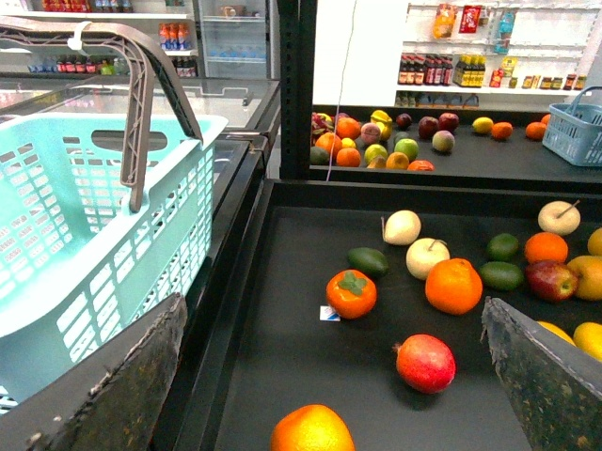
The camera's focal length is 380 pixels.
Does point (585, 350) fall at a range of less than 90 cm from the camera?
yes
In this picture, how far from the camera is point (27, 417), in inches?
about 2.3 in
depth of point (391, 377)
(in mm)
about 554 mm
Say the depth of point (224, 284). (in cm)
about 58.7 cm
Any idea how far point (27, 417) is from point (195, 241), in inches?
about 16.4 in
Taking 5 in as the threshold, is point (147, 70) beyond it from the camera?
yes
